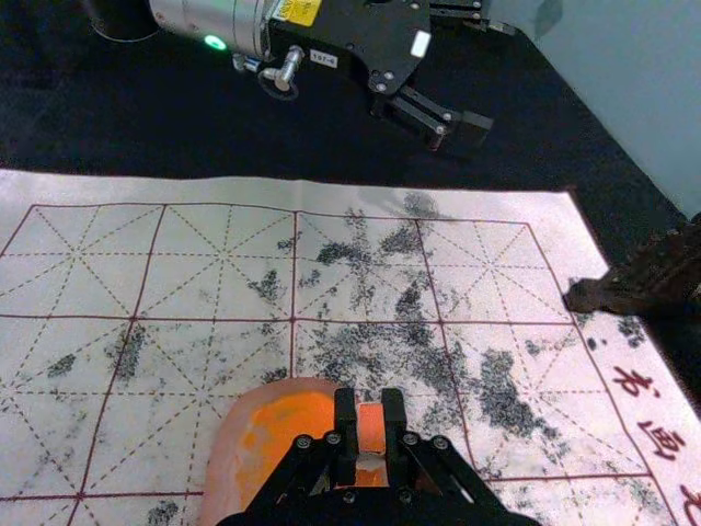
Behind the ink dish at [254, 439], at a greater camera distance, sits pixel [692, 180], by seventeen centimetres.
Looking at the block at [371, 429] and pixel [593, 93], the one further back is pixel [593, 93].
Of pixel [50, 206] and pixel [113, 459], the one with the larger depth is pixel [50, 206].
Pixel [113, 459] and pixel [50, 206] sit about twenty-one centimetres from each other.
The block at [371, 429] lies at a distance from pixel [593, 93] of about fifty-three centimetres.
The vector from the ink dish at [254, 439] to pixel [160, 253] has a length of fifteen centimetres.
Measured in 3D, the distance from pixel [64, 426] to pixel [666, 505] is thirty-two centimetres.
